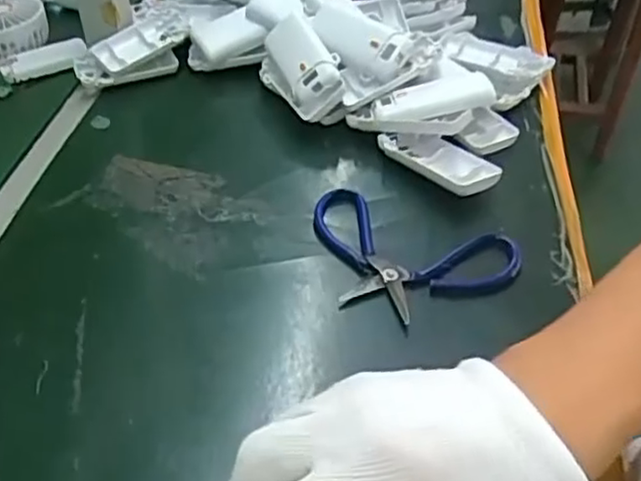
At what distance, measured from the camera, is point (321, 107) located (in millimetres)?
553

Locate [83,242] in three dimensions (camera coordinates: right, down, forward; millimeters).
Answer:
(-167, 1, 453)

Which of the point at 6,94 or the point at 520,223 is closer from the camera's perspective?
the point at 520,223

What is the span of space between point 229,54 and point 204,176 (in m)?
0.156

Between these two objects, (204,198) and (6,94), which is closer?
(204,198)

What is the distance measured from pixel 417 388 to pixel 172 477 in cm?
15.5

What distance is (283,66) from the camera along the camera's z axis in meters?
0.572

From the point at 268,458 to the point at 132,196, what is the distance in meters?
0.282

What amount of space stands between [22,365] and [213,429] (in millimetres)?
125

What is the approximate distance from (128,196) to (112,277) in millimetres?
78

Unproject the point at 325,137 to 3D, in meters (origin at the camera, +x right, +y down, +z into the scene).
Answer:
(0.003, -0.087, 0.566)

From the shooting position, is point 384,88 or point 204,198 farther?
point 384,88

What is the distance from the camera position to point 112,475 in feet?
1.147

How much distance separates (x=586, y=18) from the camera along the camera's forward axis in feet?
7.005

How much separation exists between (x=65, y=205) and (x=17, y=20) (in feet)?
0.849

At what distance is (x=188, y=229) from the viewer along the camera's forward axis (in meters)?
0.476

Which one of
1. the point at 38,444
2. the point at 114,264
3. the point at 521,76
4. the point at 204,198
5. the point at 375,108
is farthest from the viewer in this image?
the point at 521,76

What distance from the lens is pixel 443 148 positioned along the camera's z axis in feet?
1.781

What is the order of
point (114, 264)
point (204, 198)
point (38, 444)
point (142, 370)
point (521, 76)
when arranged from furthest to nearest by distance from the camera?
point (521, 76), point (204, 198), point (114, 264), point (142, 370), point (38, 444)

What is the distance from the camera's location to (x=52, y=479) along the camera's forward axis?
0.346 m

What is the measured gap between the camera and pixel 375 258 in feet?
1.510

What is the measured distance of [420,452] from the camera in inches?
9.54

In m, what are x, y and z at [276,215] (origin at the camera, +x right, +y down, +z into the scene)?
(-0.034, -0.019, 0.494)
